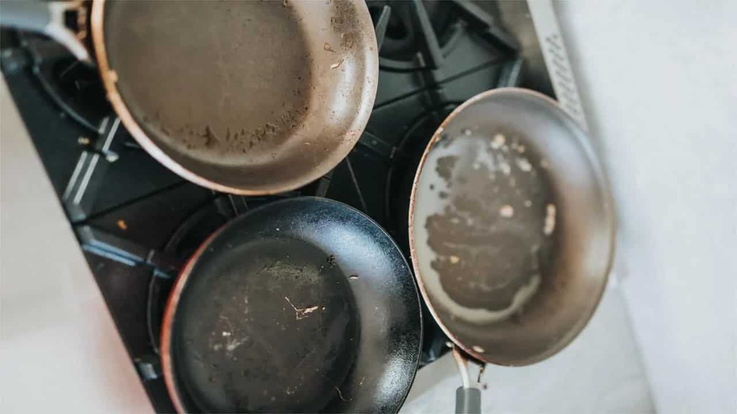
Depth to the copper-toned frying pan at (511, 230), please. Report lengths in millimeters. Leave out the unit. 740
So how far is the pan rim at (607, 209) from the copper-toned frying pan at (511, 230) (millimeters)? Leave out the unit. 96
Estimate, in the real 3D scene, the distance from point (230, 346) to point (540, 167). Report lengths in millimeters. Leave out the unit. 348
